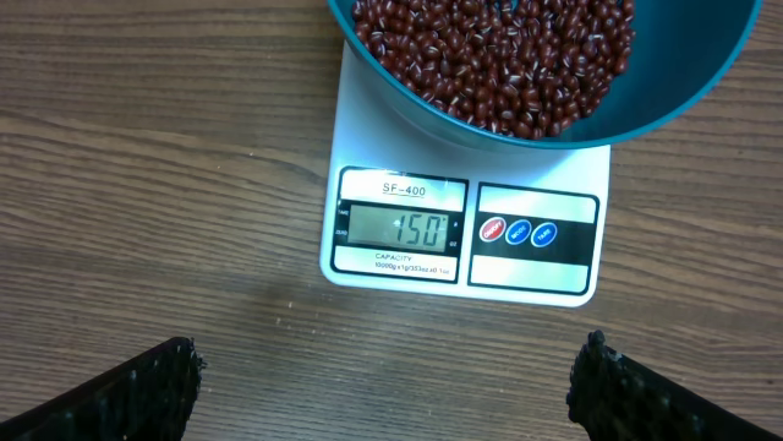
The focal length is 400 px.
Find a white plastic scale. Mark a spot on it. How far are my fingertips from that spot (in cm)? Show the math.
Where the fingertips would meet: at (389, 362), depth ≈ 9.5 cm
White plastic scale: at (458, 221), depth ≈ 21.2 cm
Forward = object depth - fingertip depth = 21.2 - 9.5 = 11.7 cm
Right of the fingertips ≈ 3.5 cm
Down from the fingertips ≈ -3.4 cm
Total distance = √(forward² + right² + down²) = √(11.7² + 3.5² + (-3.4)²) = 12.7 cm
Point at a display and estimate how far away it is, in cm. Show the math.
Pixel: (387, 227)
Opposite edges: (349, 223), (445, 233)
Span in pixels = √((445 - 349)² + (233 - 223)²) = 97 px
Real span ≈ 5.1 cm
Distance = focal length · real span / span in pixels = 400 · 5.1 / 97 = 21.0 cm
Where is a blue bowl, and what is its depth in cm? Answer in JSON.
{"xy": [691, 31], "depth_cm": 16.2}
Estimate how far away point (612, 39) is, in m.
0.188
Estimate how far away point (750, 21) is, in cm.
14.0
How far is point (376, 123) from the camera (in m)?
0.209
